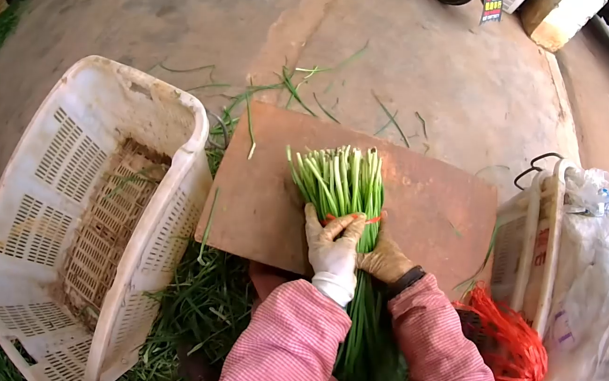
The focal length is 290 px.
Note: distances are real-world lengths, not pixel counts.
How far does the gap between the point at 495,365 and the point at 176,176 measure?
2.188 ft

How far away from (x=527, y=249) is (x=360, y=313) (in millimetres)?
412

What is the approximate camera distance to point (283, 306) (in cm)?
31.7

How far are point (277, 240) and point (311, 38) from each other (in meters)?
0.913

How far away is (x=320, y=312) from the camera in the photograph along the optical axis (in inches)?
11.80

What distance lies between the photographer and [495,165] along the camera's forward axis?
3.107ft

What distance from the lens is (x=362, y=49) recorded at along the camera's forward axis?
1080 mm

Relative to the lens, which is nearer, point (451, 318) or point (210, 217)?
point (451, 318)

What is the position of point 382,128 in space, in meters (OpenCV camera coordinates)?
(0.262, -0.212, 0.939)

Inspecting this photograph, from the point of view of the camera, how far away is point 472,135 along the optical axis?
3.257 feet

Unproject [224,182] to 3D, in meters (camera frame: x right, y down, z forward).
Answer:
(-0.147, -0.015, 0.512)

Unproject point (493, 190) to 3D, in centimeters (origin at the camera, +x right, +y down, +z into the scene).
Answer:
(43.7, -0.5, 56.4)

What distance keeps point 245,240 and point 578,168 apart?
771 millimetres

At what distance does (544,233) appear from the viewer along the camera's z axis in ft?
1.518

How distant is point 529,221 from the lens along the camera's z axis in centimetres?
49.8

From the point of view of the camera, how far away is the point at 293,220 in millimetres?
502

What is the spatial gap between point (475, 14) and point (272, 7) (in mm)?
1231

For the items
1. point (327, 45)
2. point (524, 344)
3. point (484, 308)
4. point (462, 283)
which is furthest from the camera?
point (327, 45)

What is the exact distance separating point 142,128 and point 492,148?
125.7 centimetres

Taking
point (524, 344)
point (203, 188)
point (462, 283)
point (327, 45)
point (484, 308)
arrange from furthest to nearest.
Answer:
point (327, 45), point (203, 188), point (462, 283), point (484, 308), point (524, 344)

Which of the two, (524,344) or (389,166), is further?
(389,166)

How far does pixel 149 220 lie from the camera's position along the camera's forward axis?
40.9 cm

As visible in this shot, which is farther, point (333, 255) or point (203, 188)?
point (203, 188)
